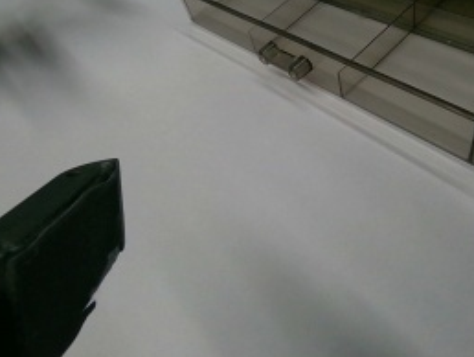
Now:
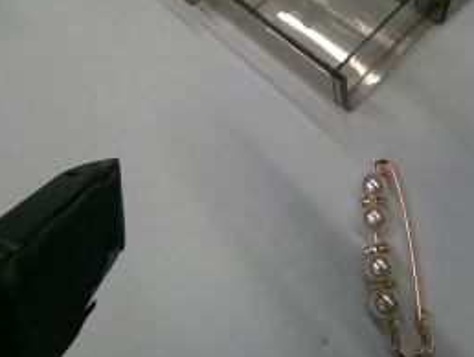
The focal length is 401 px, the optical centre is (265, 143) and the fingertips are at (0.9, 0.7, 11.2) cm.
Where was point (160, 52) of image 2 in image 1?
[264, 126]
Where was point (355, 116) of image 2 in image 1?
out of view
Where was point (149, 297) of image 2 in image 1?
out of view
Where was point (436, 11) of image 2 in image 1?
out of view
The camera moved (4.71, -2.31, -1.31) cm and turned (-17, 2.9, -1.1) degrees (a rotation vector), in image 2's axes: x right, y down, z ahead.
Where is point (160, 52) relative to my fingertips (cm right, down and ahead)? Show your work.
In image 1: (264, 126)
Lens distortion: small
Without the rotation = (264, 126) rotated by (17, -2.9, 1.1) degrees = (244, 1)
Disparity in x = 244 − 160 = 84 px
Pixels from centre = 244 − 265 = -21 px
Depth = (focal length × move right − pixels from centre × move ahead) / disparity = (401 × 4.71 − (-21) × (-1.31)) / 84 = (1888.71 − 27.51) / 84 = 1861.2 / 84 = 22.2 cm
Right of the camera = (x − centre x) × depth / focal length = (160 − 265) × 22.2 / 401 = -5.8 cm
Down from the camera = (y − centre y) × depth / focal length = (52 − 143) × 22.2 / 401 = -5.0 cm
From the fingertips = (right, down, depth) − fingertips = (-5.8, -5.0, 22.2) − (0.9, 0.7, 11.2) = (-6.7, -5.7, 11.0) cm
If I closed now, would that point be between the fingertips? no
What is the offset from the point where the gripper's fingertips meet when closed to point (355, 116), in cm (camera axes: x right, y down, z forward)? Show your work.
In image 1: out of view, so can't triangulate
Depth by eye ≈ 18.2 cm
Right of the camera = (x − centre x) × depth / focal length = (355 − 265) × 18.2 / 401 = 4.1 cm
Down from the camera = (y − centre y) × depth / focal length = (116 − 143) × 18.2 / 401 = -1.2 cm
From the fingertips = (right, down, depth) − fingertips = (4.1, -1.2, 18.2) − (0.9, 0.7, 11.2) = (3.2, -1.9, 7.0) cm
If I closed now, would that point be between the fingertips? no
